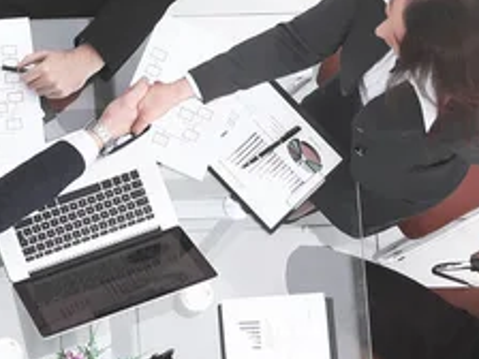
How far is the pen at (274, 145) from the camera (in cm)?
255.6
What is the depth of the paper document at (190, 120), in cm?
256.6
